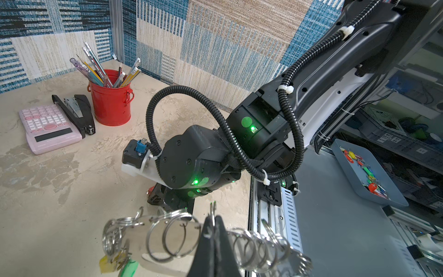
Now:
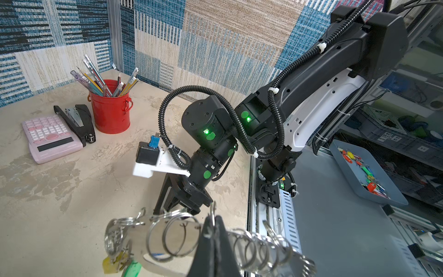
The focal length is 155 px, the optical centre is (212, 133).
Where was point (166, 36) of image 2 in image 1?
[168, 27]
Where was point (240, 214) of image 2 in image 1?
[241, 211]
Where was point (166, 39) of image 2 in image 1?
[169, 30]
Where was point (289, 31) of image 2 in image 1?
[296, 26]
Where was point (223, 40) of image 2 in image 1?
[228, 32]
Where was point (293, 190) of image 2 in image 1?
[295, 188]
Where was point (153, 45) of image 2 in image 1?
[155, 36]
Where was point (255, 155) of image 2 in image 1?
moved
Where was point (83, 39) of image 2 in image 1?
[83, 27]
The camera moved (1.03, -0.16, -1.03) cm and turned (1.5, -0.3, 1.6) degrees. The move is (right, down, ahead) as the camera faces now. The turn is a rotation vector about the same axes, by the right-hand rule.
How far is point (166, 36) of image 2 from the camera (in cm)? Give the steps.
Same point in image 1: (168, 27)
Lens distortion: small, but non-square pixels can throw off triangulation
Estimated depth ≈ 66.2 cm
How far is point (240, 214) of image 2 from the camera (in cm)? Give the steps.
Same point in image 1: (241, 211)
Lens distortion: small, but non-square pixels can throw off triangulation
Estimated depth ≈ 39.6 cm
